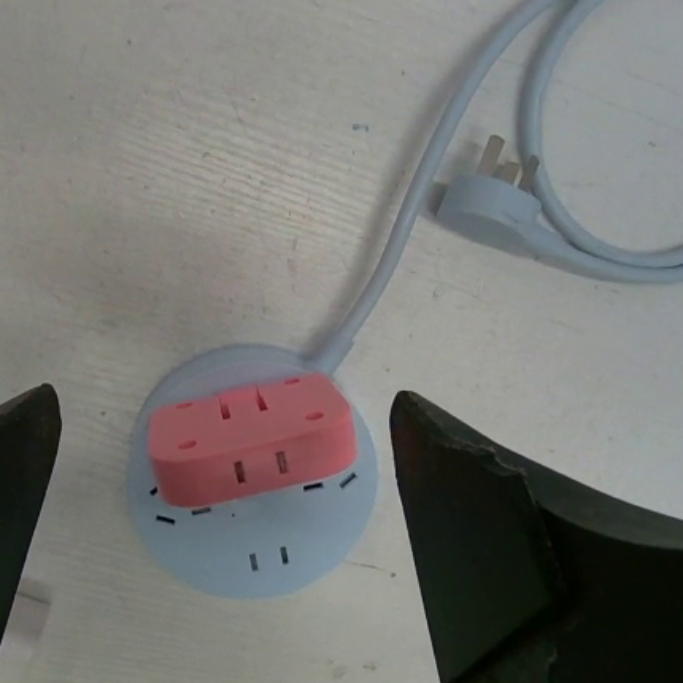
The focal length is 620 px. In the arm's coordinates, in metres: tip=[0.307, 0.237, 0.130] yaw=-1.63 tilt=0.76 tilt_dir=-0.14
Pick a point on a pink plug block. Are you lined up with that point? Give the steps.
Pink plug block: at (251, 439)
Where the gripper would land, going straight down: (212, 339)
Offset right in the picture: about 0.010 m
Offset up in the picture: about -0.018 m
Picture right, in the arm's axes = (cos(yaw), sin(yaw)) = (cos(-1.63), sin(-1.63)) = (-0.059, -0.998)
Picture up, in the arm's axes = (-sin(yaw), cos(yaw)) = (0.998, -0.059)
Move = offset right * picture right + offset up * picture up = 0.010 * (-0.059, -0.998) + (-0.018) * (0.998, -0.059) = (-0.019, -0.009) m
Goal = tip + move = (0.307, 0.237) + (-0.019, -0.009) = (0.288, 0.228) m
Length of the move = sqrt((-0.019)^2 + (-0.009)^2) = 0.021 m
Lined up (within 0.02 m)? 0.021 >= 0.02, so no
